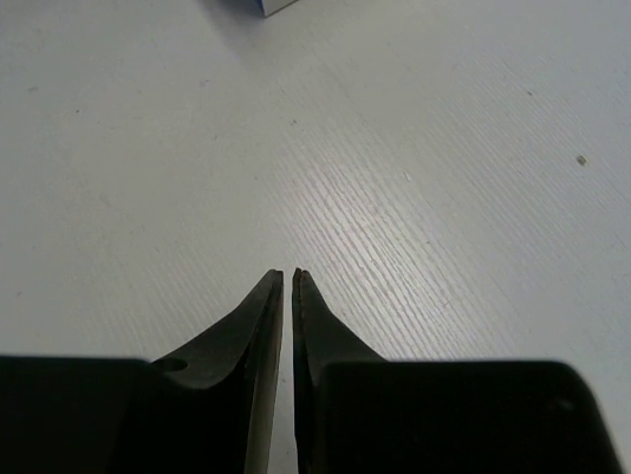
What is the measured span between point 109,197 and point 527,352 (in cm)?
27.7

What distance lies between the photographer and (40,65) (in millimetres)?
326

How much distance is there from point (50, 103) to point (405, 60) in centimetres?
25.1

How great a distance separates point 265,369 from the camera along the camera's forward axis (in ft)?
0.283

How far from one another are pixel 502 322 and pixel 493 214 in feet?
0.218

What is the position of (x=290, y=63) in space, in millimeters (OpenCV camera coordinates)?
(-18, -121, 320)

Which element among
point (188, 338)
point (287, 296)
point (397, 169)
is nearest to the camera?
point (287, 296)

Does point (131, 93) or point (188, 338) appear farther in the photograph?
point (131, 93)

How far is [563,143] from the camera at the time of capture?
0.988 ft

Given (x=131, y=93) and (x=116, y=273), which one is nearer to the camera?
(x=116, y=273)

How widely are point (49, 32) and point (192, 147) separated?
5.81 inches

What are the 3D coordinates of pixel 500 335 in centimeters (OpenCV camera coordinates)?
(10.9, 5.8, 27.5)

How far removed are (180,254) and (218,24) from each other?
170 mm

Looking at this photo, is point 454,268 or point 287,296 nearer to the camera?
point 287,296

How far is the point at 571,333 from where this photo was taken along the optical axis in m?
0.274

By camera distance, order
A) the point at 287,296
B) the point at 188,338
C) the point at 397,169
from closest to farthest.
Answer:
the point at 287,296 → the point at 188,338 → the point at 397,169

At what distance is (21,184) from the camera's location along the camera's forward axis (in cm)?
30.5

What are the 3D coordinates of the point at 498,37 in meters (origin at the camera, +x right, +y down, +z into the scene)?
(0.127, -0.139, 0.320)

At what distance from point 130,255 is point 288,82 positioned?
0.157 meters

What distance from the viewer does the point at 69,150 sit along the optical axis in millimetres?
310

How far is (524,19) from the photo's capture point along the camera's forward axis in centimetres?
32.3

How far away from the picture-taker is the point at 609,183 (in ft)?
0.965

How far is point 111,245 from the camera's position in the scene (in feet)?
0.963
